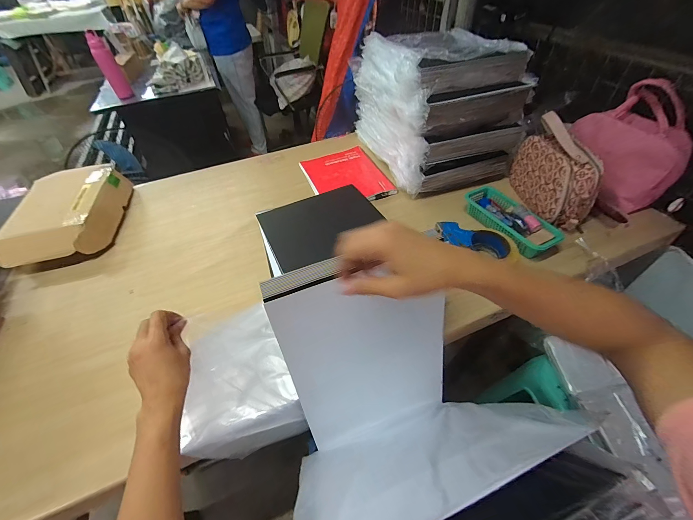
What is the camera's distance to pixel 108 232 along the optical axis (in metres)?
0.78

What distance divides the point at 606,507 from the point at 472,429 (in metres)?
0.16

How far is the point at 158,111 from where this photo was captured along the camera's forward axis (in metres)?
2.11

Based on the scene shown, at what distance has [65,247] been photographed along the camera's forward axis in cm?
76.8

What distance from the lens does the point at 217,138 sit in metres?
2.39

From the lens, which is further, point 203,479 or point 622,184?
point 203,479

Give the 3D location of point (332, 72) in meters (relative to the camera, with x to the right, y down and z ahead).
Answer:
(-0.073, -1.009, 1.591)

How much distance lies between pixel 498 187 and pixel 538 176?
16.6 centimetres

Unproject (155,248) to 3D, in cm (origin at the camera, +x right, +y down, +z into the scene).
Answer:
(-48.5, -3.0, 75.1)

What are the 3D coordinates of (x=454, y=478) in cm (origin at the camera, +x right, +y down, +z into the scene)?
(10.0, 20.2, 27.3)

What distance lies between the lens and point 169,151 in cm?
226.5

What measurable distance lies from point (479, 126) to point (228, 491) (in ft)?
4.96

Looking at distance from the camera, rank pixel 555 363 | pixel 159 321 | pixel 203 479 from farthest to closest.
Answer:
pixel 203 479
pixel 555 363
pixel 159 321

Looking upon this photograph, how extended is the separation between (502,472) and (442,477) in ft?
0.20

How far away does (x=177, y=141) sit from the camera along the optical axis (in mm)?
2260

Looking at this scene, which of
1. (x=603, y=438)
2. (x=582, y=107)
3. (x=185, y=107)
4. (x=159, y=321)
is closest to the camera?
(x=159, y=321)

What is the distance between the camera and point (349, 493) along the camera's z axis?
1.113 feet

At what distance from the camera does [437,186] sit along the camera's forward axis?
813mm

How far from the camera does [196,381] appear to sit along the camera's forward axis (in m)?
0.44

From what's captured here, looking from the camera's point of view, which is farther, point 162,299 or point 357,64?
point 357,64

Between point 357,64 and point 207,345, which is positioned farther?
point 357,64

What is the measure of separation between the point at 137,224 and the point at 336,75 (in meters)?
1.27

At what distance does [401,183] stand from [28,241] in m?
0.97
